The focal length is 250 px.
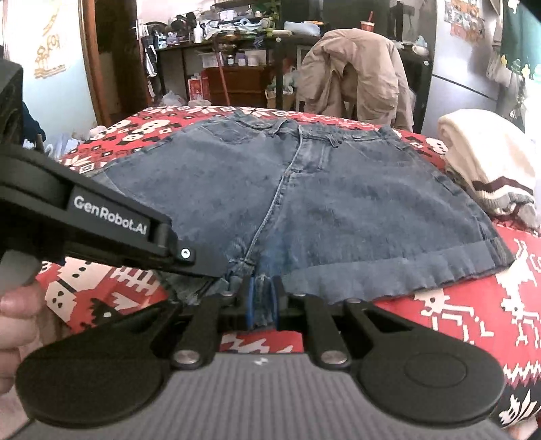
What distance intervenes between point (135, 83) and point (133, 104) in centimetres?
34.9

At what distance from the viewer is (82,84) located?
129.2 cm

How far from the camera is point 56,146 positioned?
43.71 inches

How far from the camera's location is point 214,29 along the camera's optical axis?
1.53m

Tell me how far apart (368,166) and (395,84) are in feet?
2.66

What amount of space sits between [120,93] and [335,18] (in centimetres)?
251.0

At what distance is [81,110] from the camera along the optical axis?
137.8 cm

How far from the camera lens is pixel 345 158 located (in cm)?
31.9

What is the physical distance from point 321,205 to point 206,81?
201.2cm

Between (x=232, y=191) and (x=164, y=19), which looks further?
(x=164, y=19)

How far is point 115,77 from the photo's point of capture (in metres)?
2.29

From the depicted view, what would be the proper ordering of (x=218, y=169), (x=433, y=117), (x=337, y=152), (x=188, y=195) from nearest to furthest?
(x=188, y=195)
(x=218, y=169)
(x=337, y=152)
(x=433, y=117)

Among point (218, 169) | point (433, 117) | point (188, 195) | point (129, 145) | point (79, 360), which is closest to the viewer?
point (79, 360)

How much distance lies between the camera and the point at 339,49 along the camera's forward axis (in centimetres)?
85.8

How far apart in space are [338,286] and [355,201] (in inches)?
4.31

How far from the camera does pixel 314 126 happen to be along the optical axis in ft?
1.40

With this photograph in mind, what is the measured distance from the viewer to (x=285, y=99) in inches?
63.64

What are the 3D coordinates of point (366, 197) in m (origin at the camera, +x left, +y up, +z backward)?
(-0.111, 0.026, -0.248)

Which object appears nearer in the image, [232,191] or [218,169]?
[232,191]

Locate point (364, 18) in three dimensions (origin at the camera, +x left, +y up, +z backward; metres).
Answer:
(-0.749, 1.487, -1.255)

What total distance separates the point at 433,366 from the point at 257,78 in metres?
1.92

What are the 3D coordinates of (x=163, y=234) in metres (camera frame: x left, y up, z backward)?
(0.049, -0.006, -0.118)

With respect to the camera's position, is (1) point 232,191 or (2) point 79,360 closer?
(2) point 79,360
